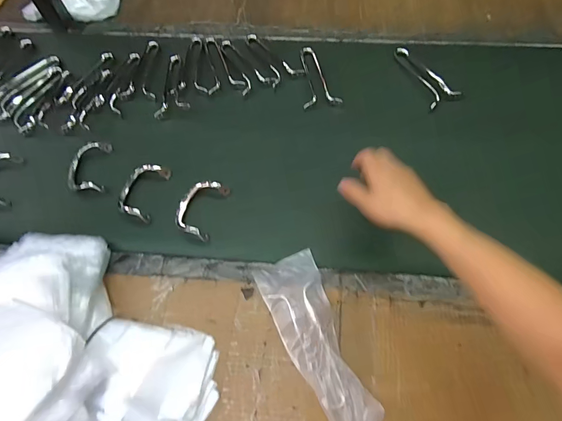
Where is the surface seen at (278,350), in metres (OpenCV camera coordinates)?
(-0.003, 0.190, 0.472)

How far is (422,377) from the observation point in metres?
0.446

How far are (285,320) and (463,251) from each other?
0.787 ft

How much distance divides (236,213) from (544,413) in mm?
536

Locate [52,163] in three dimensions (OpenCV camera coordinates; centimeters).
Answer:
(-39.8, -8.2, 61.7)

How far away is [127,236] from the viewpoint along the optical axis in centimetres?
55.5

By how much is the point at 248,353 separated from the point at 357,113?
491 mm

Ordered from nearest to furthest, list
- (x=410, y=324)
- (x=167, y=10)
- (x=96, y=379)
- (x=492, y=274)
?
(x=492, y=274)
(x=96, y=379)
(x=410, y=324)
(x=167, y=10)

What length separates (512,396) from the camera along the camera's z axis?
423mm

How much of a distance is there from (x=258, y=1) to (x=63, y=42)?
0.436m

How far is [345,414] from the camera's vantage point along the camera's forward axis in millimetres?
419

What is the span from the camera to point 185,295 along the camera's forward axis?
513 millimetres

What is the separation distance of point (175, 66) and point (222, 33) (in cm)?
13.8

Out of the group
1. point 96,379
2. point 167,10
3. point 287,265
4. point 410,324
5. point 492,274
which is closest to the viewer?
point 492,274

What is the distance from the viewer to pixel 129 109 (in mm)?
668

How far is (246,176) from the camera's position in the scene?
695 millimetres

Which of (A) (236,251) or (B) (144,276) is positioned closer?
(B) (144,276)

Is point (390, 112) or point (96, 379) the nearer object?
point (96, 379)

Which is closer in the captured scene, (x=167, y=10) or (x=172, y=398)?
(x=172, y=398)

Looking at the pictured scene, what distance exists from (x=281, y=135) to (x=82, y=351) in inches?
19.40

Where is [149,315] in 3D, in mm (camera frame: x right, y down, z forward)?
(-187, 151, 502)

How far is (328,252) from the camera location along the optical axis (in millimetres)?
711

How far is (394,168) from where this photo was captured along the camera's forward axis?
0.447 m
